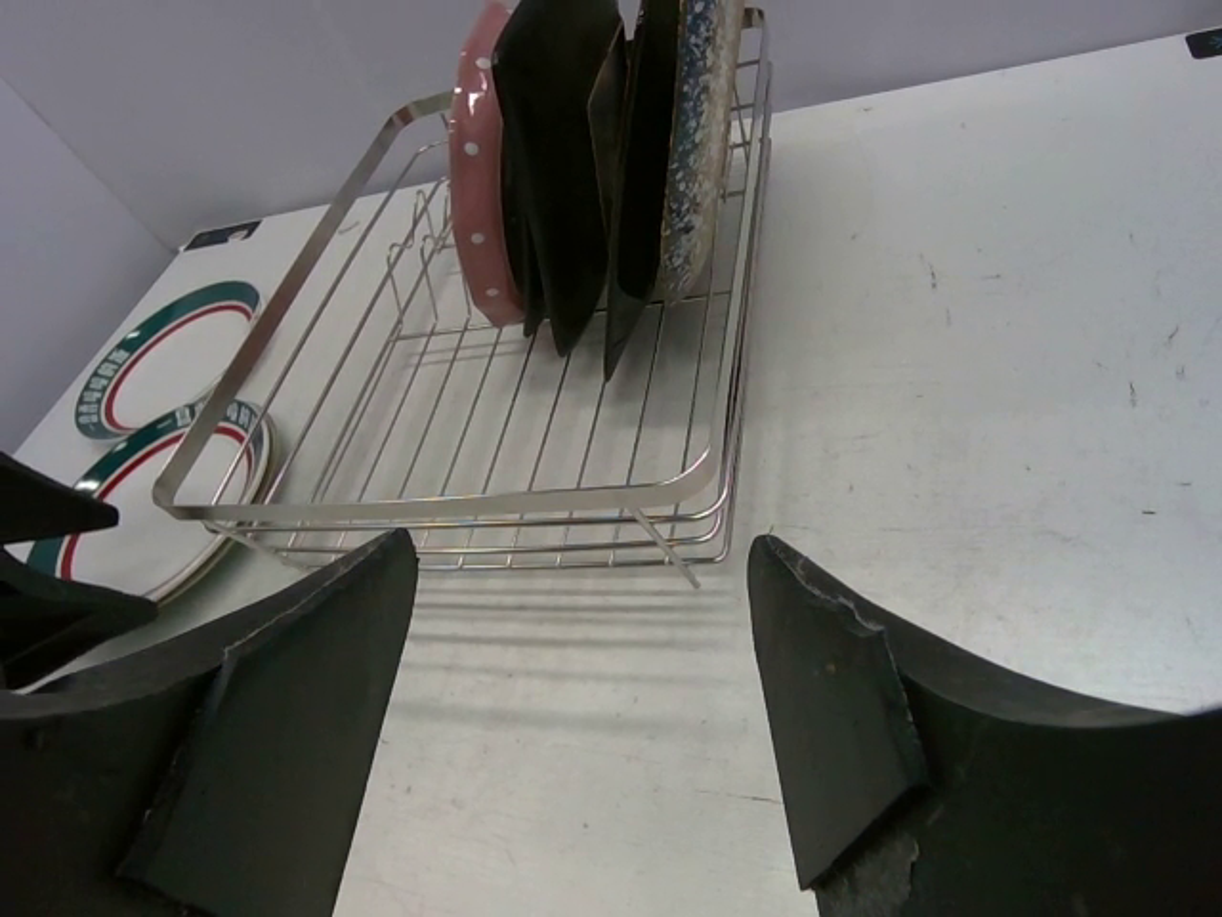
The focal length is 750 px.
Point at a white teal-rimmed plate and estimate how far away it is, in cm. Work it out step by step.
Position in the image: (172, 358)
Endpoints: (77, 424), (259, 298)
Size in the image = sqrt((259 - 77)^2 + (424 - 298)^2) = 221 px
True size ≈ 19.5 cm
Distance = focal length * true size / size in the image = 750 * 19.5 / 221 = 66.2 cm
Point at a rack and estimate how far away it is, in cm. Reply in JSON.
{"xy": [434, 421], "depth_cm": 52.9}
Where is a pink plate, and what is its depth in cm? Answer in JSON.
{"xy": [472, 113], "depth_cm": 39.7}
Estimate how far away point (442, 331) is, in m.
0.591
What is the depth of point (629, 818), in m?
0.323
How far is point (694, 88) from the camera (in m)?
0.298
